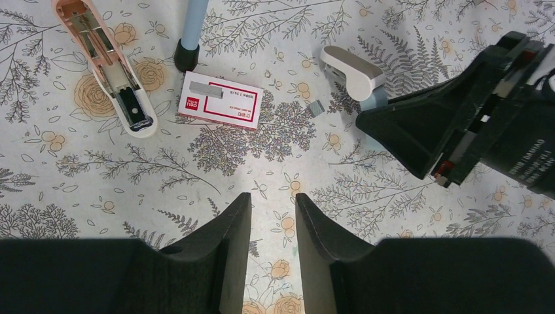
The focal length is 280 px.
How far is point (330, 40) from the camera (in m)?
0.285
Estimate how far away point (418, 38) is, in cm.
31.1
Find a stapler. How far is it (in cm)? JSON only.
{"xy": [78, 14], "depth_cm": 18.0}
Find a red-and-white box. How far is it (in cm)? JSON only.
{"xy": [233, 109], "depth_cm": 24.4}
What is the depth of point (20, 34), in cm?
22.1
